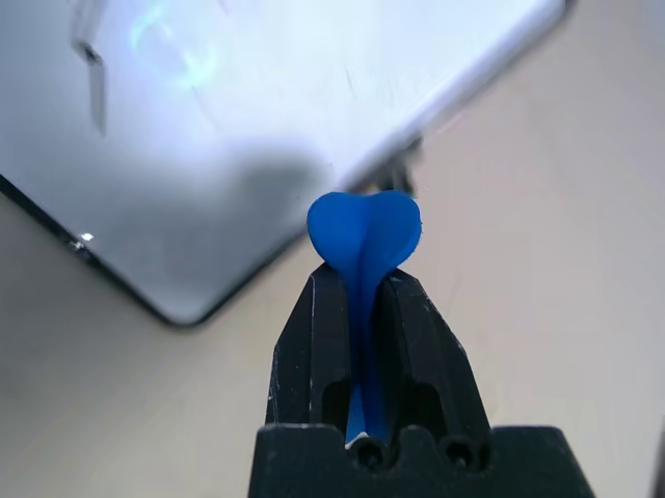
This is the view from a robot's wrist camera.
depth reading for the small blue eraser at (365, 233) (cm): 11
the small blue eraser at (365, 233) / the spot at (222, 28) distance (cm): 9
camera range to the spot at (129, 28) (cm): 14
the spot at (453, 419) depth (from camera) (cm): 7
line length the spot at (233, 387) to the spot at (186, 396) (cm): 2
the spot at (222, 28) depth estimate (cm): 14
